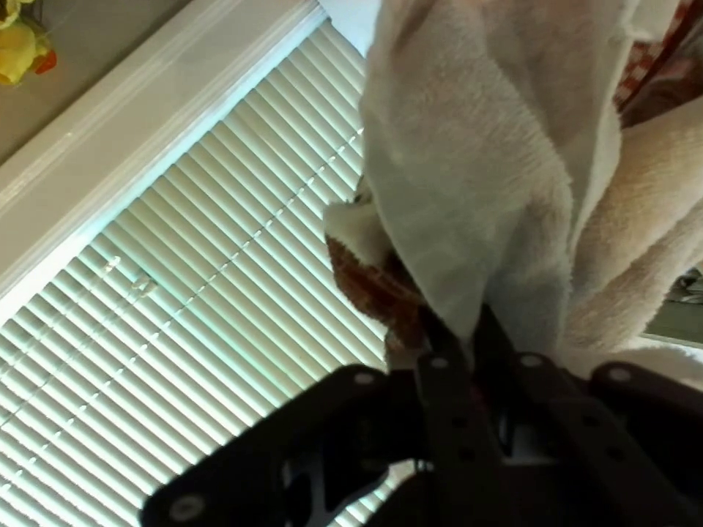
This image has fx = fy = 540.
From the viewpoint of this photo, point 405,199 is 13.8 cm away.
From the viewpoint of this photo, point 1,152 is 57.5 cm away.
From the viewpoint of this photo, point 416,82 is 13.2 cm away.
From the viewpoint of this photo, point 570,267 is 13.7 cm away.
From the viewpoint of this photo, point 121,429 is 64.2 cm away.
